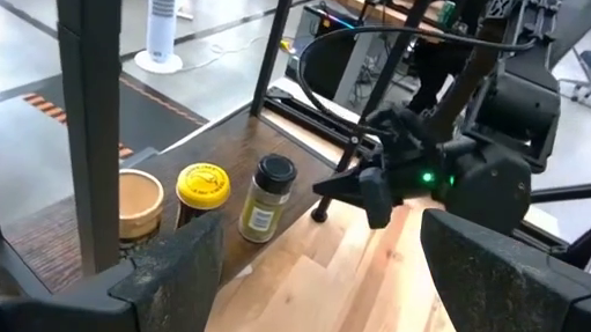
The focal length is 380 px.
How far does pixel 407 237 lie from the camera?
0.709 metres

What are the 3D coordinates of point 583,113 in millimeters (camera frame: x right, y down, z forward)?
(3203, -581, 4219)

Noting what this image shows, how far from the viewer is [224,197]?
1.170 ft

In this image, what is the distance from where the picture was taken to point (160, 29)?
7.685ft

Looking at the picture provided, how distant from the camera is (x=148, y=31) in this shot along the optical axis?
93.10 inches

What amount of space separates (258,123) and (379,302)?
35.1 cm

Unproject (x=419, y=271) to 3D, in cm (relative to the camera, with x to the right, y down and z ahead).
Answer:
(21.3, 18.2, 65.4)

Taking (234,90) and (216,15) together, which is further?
(216,15)

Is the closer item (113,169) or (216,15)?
(113,169)

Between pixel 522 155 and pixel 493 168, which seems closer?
pixel 493 168

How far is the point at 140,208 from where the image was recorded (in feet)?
1.028

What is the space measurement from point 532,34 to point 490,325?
0.457 metres

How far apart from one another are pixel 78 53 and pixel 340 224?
1.971 feet

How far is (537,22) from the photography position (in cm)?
44.1

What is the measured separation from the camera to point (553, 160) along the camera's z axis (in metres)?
3.108

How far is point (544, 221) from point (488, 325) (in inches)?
37.07

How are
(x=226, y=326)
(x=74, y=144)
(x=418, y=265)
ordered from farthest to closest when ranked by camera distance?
(x=418, y=265) → (x=226, y=326) → (x=74, y=144)

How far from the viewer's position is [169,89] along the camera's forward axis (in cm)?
233.6

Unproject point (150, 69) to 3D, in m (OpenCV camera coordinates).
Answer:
(-0.952, -0.632, 2.423)

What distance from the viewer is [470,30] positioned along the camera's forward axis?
2.215 metres

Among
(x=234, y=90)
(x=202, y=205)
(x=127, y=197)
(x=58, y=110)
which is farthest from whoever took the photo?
(x=234, y=90)

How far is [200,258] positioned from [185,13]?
3.664 metres

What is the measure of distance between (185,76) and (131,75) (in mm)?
346
